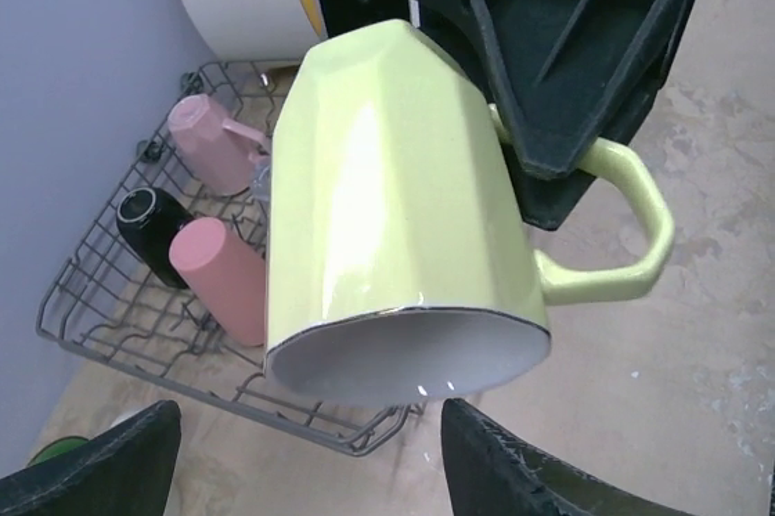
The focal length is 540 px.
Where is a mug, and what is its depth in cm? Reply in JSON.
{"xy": [216, 145], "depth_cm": 65.1}
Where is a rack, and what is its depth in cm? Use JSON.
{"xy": [108, 311], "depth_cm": 69.1}
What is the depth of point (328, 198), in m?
0.14
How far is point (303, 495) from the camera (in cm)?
49.2
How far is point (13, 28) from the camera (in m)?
0.55
